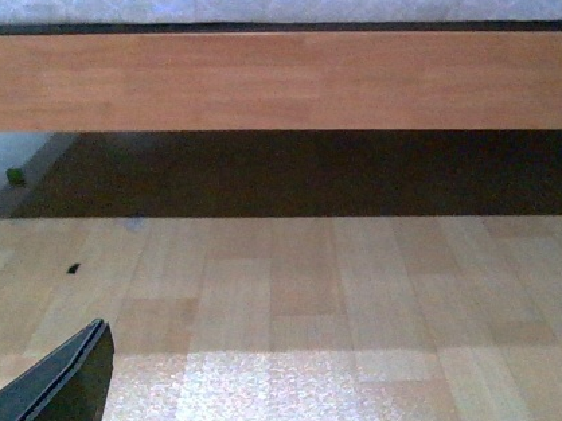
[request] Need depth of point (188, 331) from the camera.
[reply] Point (188, 331) has a depth from the camera of 35.7 inches.
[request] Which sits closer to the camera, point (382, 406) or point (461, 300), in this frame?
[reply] For point (382, 406) versus point (461, 300), closer to the camera is point (382, 406).
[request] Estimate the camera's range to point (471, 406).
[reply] From the lens, point (471, 406) is about 29.5 inches away.
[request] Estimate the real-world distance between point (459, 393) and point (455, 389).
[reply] Measured point to point, point (459, 393) and point (455, 389) are 0.4 inches apart.
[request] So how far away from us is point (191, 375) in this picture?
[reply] Point (191, 375) sits 32.3 inches from the camera.
